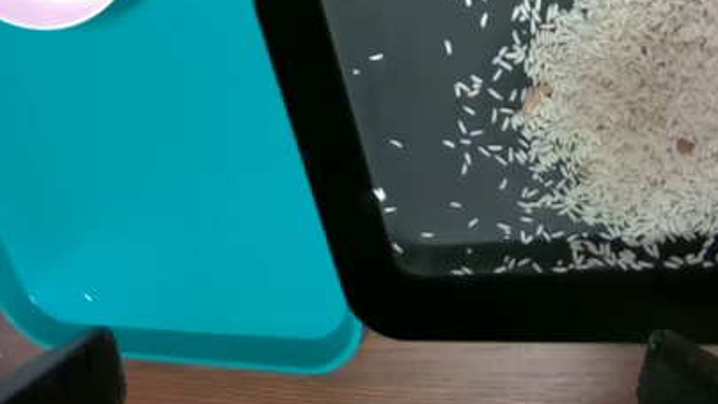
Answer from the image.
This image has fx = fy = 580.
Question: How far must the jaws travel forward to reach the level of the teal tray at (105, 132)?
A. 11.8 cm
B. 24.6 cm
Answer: B.

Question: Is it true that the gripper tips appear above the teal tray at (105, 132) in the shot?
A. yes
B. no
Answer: B.

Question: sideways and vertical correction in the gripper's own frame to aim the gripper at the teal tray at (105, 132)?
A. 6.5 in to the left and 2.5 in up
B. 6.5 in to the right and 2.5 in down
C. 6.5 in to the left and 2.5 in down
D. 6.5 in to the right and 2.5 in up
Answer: C.

